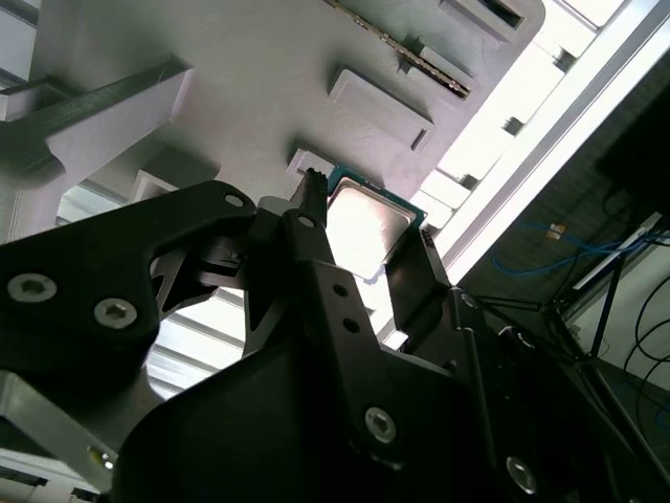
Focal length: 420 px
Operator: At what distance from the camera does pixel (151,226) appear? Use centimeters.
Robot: roughly 8.9 cm
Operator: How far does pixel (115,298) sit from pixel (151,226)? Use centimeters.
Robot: roughly 2.3 cm
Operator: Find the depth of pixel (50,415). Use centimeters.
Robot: roughly 6.2 cm
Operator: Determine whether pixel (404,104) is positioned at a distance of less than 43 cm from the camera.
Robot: yep
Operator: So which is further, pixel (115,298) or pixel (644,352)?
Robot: pixel (644,352)
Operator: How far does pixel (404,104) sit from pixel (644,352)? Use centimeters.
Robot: roughly 150.8 cm
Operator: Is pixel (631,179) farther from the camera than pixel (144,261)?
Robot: yep
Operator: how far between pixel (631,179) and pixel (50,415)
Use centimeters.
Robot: roughly 130.1 cm
